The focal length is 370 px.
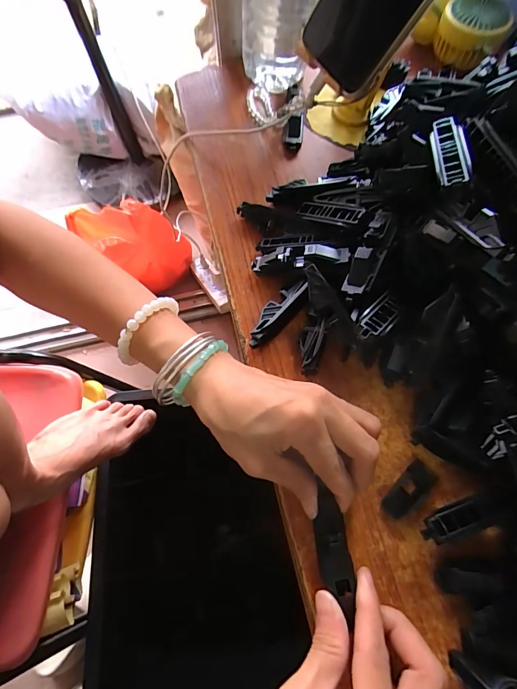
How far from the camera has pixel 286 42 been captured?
35.2 centimetres

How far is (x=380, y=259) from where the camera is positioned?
0.267 metres

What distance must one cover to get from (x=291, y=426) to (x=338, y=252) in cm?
14.8

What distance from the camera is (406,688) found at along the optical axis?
0.182 meters

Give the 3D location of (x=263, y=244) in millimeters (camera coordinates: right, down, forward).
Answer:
(4, -84, 306)

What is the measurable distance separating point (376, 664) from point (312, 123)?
43.5 cm

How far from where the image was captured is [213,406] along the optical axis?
0.736 ft

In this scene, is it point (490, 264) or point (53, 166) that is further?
point (53, 166)

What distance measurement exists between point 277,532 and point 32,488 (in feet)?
1.488

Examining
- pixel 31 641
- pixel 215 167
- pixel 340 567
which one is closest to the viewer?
pixel 340 567

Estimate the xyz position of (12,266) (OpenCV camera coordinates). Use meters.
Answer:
(-0.168, -0.053, 0.251)

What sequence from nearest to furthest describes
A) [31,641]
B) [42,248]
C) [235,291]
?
[42,248] < [235,291] < [31,641]

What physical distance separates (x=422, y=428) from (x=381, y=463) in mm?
38

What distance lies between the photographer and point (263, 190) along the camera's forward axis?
13.85 inches

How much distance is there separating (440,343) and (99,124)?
109.0 centimetres

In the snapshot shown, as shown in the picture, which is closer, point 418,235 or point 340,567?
point 340,567

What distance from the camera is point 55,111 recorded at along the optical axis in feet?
3.062

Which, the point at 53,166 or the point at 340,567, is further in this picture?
the point at 53,166

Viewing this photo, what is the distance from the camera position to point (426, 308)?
10.42 inches

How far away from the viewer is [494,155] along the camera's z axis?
242 millimetres

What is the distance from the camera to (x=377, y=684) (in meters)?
0.174

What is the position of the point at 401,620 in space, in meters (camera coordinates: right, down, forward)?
(0.079, 0.153, 0.204)

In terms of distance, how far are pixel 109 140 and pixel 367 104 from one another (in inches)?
35.33
